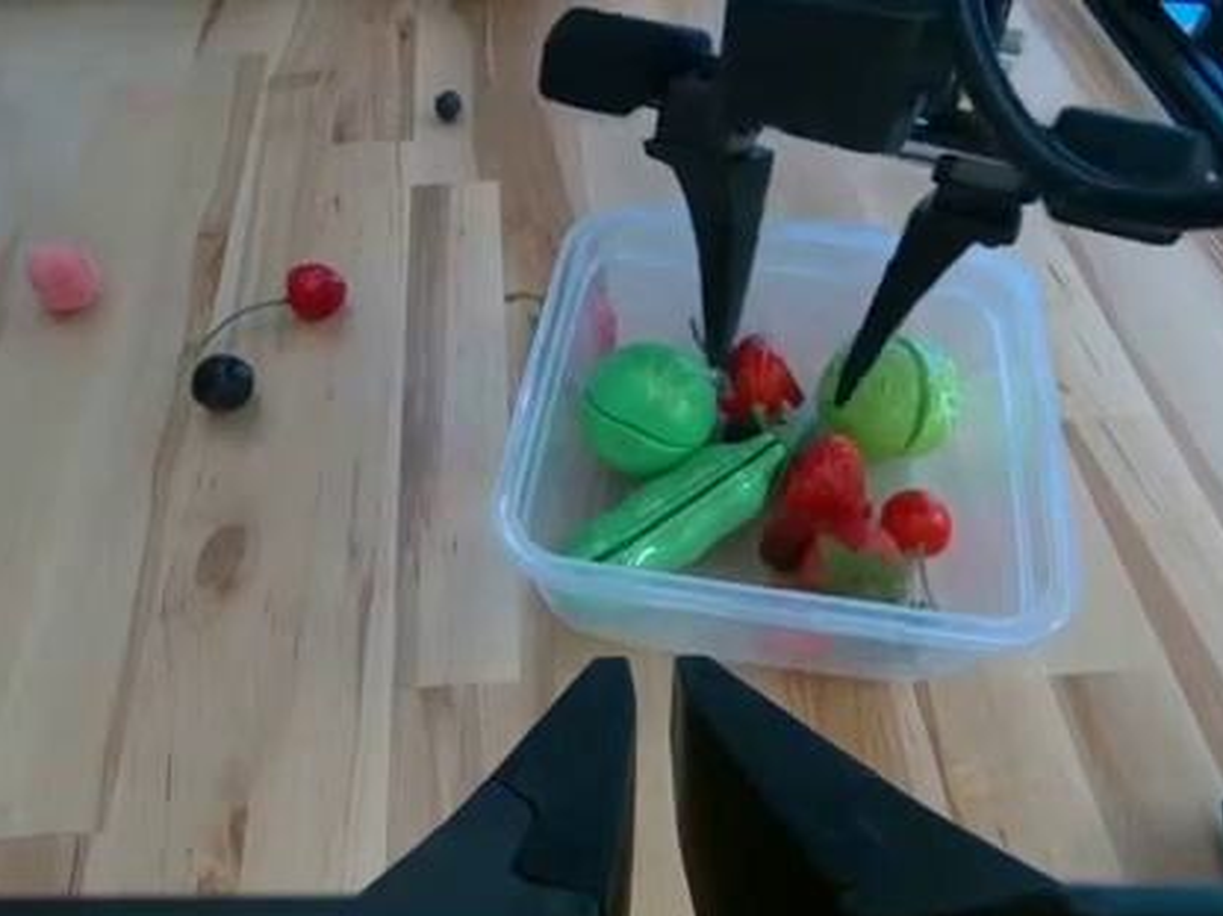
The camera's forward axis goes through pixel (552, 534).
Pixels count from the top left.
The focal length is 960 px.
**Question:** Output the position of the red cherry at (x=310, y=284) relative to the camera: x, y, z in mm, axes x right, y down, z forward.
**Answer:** (-108, -112, 427)

